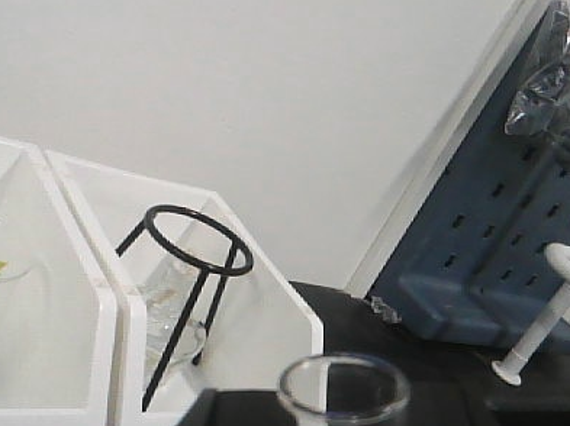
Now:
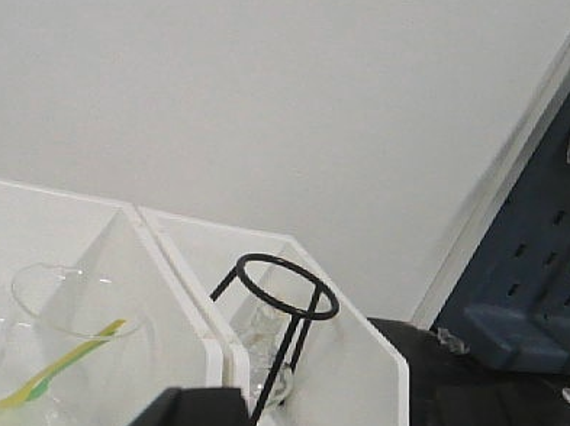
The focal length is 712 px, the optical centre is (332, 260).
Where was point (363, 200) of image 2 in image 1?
[297, 161]
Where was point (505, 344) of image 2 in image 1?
[437, 314]
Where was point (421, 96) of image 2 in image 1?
[360, 55]
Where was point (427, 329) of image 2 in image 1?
[361, 298]
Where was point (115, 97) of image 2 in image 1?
[25, 32]
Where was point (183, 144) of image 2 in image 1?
[102, 88]
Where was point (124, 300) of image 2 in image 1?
[19, 246]
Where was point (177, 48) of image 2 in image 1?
out of view
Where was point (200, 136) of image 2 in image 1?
[121, 81]
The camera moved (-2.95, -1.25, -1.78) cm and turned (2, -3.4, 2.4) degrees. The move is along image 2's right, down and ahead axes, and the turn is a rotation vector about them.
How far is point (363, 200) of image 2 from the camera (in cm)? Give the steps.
In image 1: (297, 161)
Lens distortion: small
Corrected for the turn = (297, 161) rotated by (-2, 3.4, -2.4) degrees = (336, 187)
Parallax in x = 336 - 363 = -27 px
Pixels from centre = 336 - 332 = 4 px
Depth = (focal length · move right - pixels from centre · move ahead) / parallax = (712 · (-2.95) - 4 · (-1.78)) / (-27) = (-2100.4 - (-7.12)) / (-27) = -2093.28 / (-27) = 77.5 cm
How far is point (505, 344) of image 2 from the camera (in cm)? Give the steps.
In image 1: (437, 314)
Lens distortion: small
Corrected for the turn = (437, 314) rotated by (-2, 3.4, -2.4) degrees = (484, 334)
Parallax in x = 484 - 505 = -21 px
Pixels from centre = 484 - 332 = 152 px
Depth = (focal length · move right - pixels from centre · move ahead) / parallax = (712 · (-2.95) - 152 · (-1.78)) / (-21) = (-2100.4 - (-270.56)) / (-21) = -1829.84 / (-21) = 87.1 cm
